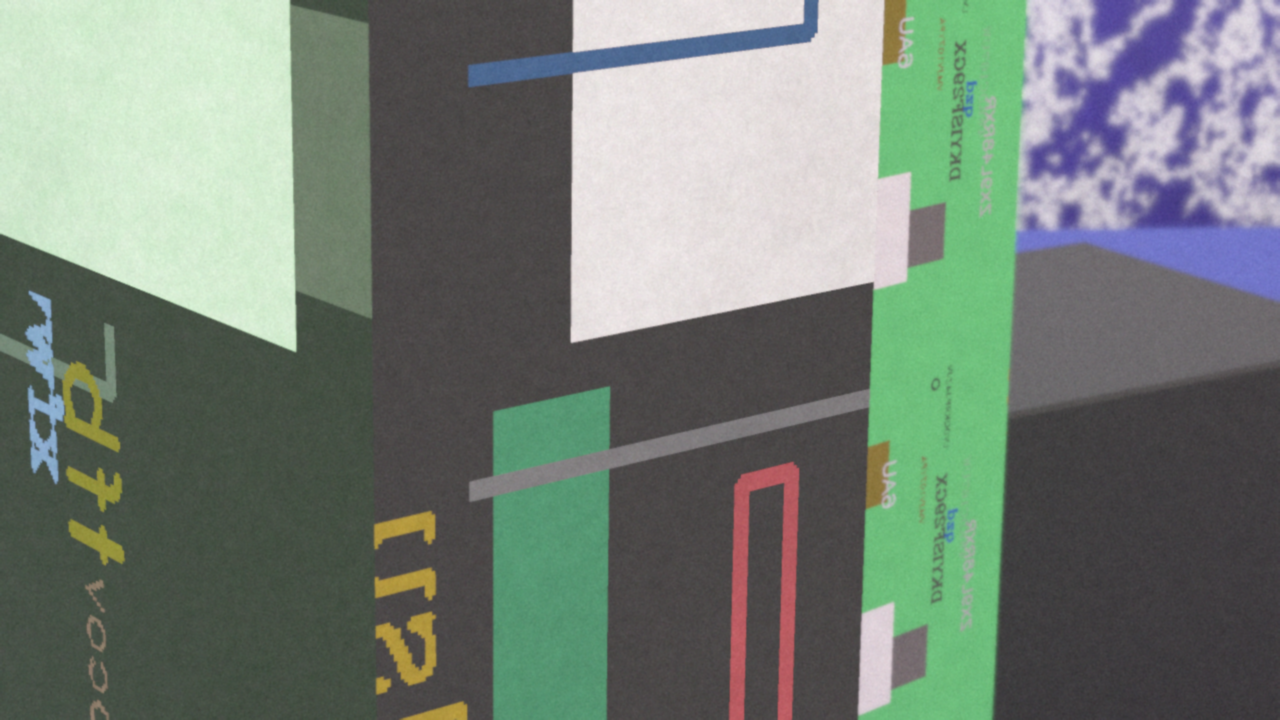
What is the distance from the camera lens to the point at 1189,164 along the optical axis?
182.27 inches

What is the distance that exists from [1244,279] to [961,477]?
1.450 ft

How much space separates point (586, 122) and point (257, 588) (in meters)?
0.05

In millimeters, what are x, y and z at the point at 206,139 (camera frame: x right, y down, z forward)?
(-37, -19, 249)

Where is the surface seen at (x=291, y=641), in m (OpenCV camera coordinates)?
(-0.030, 0.024, 0.252)

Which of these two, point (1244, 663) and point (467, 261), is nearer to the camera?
point (467, 261)

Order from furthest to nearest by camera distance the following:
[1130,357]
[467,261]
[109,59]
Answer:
1. [1130,357]
2. [109,59]
3. [467,261]

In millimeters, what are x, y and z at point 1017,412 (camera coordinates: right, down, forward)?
(56, 8, 439)

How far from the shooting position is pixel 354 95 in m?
0.23

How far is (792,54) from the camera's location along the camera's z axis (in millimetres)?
256

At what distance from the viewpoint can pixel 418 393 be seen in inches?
9.38

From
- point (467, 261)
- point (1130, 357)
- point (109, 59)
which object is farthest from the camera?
point (1130, 357)

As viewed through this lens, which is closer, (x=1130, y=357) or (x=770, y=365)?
(x=770, y=365)

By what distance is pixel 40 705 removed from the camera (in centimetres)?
29.3

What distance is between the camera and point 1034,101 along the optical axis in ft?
14.71

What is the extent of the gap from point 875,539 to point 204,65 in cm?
15.1

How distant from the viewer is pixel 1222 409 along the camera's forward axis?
462 millimetres

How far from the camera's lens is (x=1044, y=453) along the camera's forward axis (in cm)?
44.3

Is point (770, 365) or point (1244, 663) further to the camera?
point (1244, 663)

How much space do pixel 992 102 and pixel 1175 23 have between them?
4279mm

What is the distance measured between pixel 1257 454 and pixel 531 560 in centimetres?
24.4

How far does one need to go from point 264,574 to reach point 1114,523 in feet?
0.75

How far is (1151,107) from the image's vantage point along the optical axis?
4.57 meters
